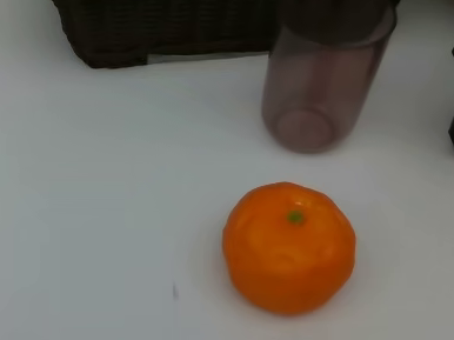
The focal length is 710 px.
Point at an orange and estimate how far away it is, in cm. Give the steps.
Location: (289, 247)
Opposite edges: (240, 201), (333, 294)
Size in pixels = sqrt((333 - 240)**2 + (294 - 201)**2) = 132 px
Physical size ~ 7.4 cm
Depth = focal length * physical size / size in pixels = 710 * 7.4 / 132 = 39.8 cm
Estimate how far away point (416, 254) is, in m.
0.449
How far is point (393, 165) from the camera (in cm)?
49.1
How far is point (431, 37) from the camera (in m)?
0.564
